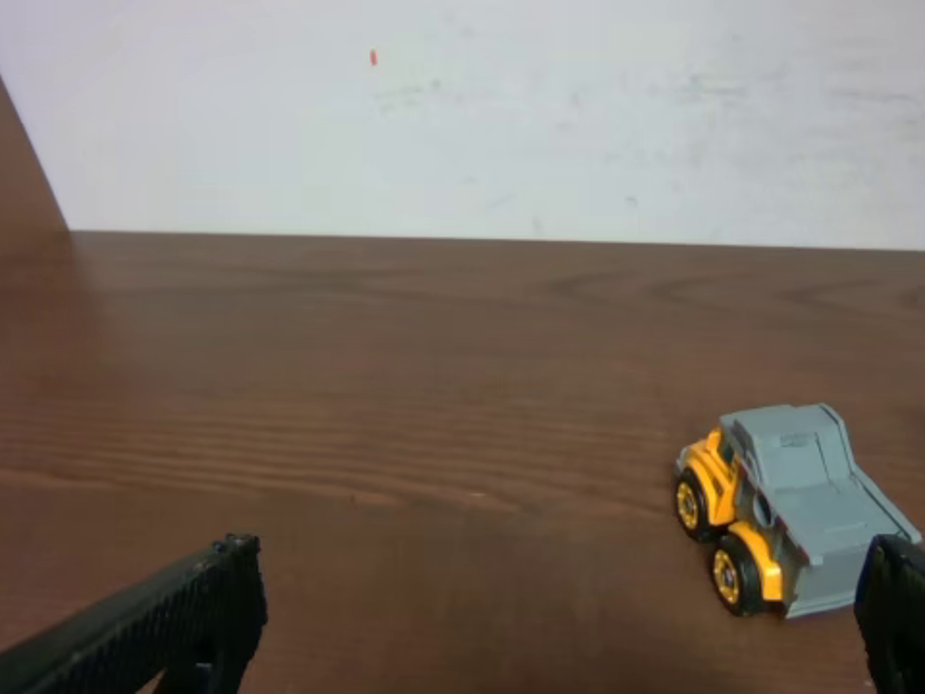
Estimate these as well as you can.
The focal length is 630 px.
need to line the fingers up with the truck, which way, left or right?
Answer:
right
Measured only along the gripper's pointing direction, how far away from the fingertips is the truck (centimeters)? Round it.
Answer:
~12cm
